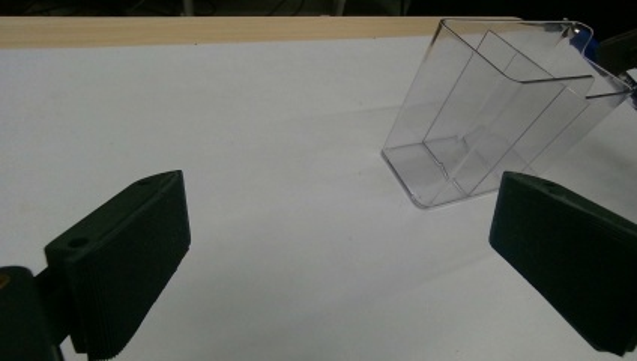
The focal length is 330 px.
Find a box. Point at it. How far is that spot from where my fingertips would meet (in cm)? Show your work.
Where the fingertips would meet: pixel (346, 202), depth ≈ 11.4 cm
Box: pixel (487, 113), depth ≈ 16.4 cm
Ahead = object depth - fingertip depth = 16.4 - 11.4 = 5.0 cm
Right of the fingertips ≈ 7.6 cm
Down from the fingertips ≈ -4.1 cm
Total distance = √(ahead² + right² + down²) = √(5.0² + 7.6² + (-4.1)²) = 10.0 cm
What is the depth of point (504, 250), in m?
0.095
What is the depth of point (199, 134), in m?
0.230
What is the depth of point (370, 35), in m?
0.422
